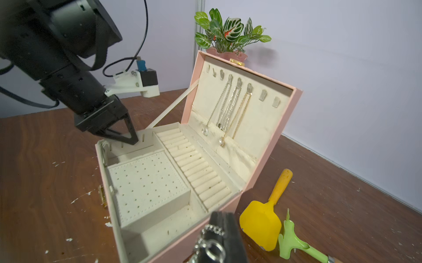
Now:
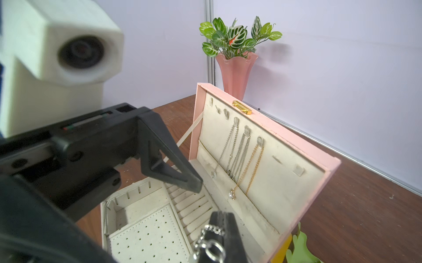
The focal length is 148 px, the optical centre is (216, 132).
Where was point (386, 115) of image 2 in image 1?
[354, 118]
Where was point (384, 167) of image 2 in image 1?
[351, 166]
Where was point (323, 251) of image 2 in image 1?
[309, 237]
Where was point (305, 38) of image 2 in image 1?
[290, 45]
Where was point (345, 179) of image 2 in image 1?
[321, 174]
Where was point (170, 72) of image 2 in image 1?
[155, 62]
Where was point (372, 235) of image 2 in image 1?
[347, 221]
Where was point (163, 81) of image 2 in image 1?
hidden
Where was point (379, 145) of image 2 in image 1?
[348, 145]
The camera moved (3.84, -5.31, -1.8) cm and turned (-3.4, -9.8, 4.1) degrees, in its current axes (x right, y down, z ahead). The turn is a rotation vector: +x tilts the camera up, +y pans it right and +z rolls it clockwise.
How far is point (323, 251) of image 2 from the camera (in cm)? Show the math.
In image 1: (309, 237)
Lens distortion: small, but non-square pixels can throw off triangulation
Depth by eye ≈ 28.3 cm
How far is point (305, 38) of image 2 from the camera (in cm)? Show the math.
In image 1: (290, 45)
Lens distortion: small, but non-square pixels can throw off triangulation
Depth by eye ≈ 45.9 cm
